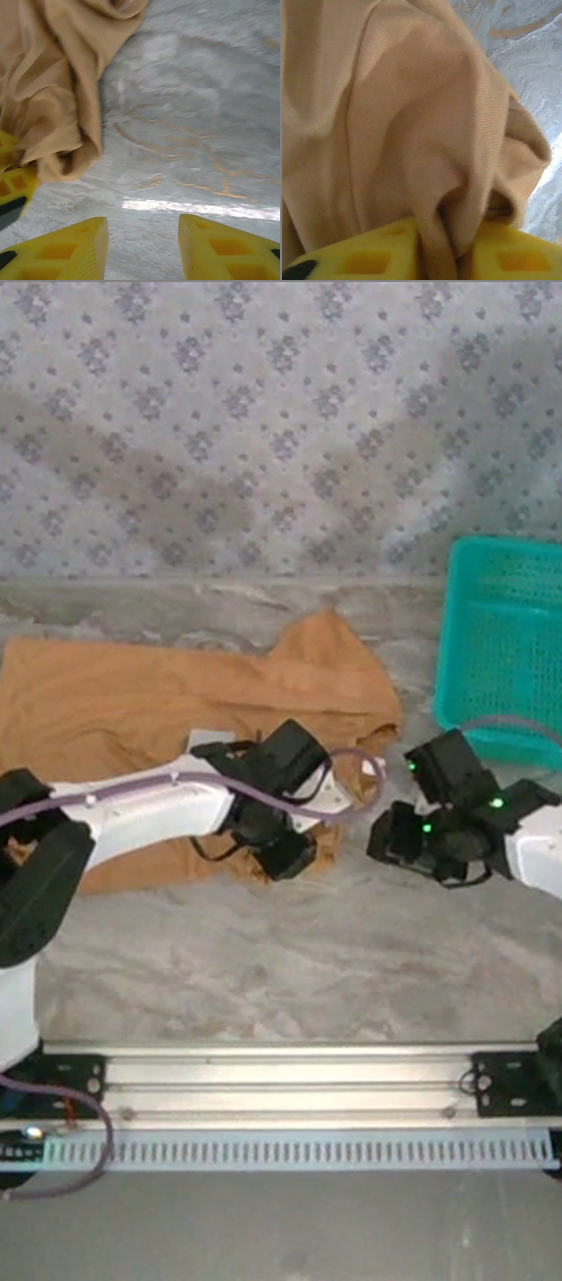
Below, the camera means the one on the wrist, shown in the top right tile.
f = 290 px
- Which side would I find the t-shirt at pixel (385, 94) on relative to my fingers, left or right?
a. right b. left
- b. left
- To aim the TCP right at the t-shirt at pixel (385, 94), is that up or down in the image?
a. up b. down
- a. up
